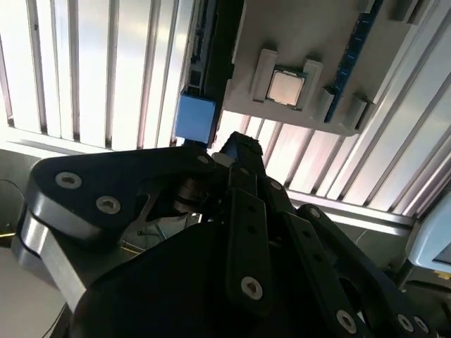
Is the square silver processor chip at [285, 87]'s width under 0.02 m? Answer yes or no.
no

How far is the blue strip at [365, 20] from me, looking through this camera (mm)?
252 mm

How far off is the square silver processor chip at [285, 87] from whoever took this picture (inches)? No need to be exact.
12 in

